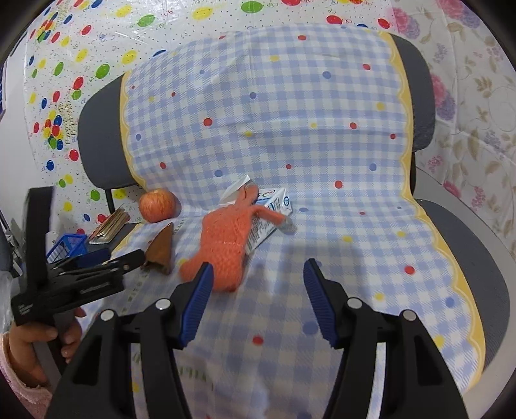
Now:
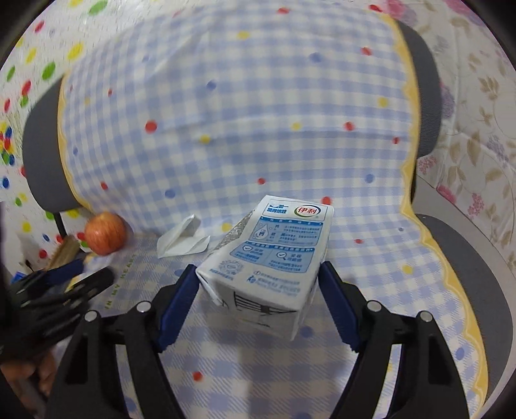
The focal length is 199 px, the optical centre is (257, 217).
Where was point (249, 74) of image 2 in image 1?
[279, 87]
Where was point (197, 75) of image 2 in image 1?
[242, 87]
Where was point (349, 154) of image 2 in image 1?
[354, 147]
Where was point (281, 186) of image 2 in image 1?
[303, 171]
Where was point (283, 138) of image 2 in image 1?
[304, 134]
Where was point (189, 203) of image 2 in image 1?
[233, 181]
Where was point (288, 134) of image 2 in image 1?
[307, 131]
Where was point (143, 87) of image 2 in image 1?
[201, 93]
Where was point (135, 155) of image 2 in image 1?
[194, 142]
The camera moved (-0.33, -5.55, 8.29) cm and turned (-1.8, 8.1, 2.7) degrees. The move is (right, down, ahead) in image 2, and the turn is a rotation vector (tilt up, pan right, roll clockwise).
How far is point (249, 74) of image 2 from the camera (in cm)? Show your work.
Match in image 1: (279, 87)
Lens distortion: too large to triangulate
Depth by eye: about 18.8 cm
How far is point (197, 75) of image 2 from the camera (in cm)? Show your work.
Match in image 1: (242, 87)
Lens distortion: too large to triangulate
Depth by eye: about 18.2 cm
